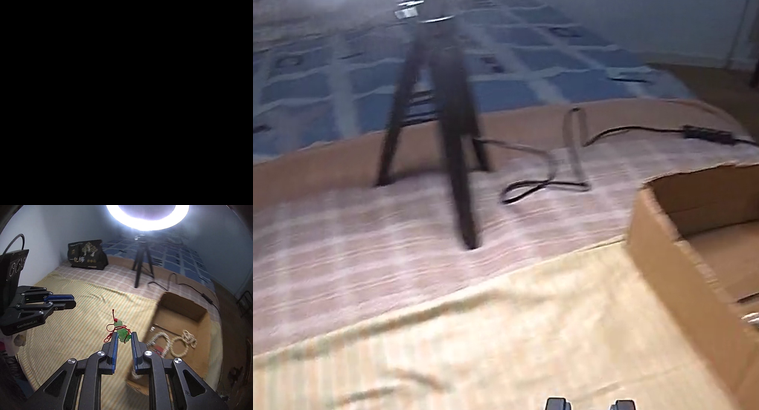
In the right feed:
what depth is pixel (513, 30) at
Give it in inches. Answer: Around 38.0 inches.
Depth order question: does pixel (426, 119) come after pixel (295, 14) going away from the camera? Answer: Nope.
Of the blue checked blanket @ (524, 55) and pixel (631, 243), which lies nearer to the camera? Answer: Pixel (631, 243).
Now find how far pixel (541, 68) is from the blue checked blanket @ (524, 55). Give it in inches. Answer: Around 3.0 inches.
Range to pixel (504, 50) (inches)? Answer: Around 32.5 inches.
Depth of pixel (758, 67) from the viewer (inches)? Answer: Around 67.9 inches.
Along the viewing direction, how far away is pixel (541, 68) (inches)? Answer: Around 29.3 inches.
How long would a straight line from pixel (504, 50) to pixel (758, 67) be (inches)? Answer: Around 56.6 inches.
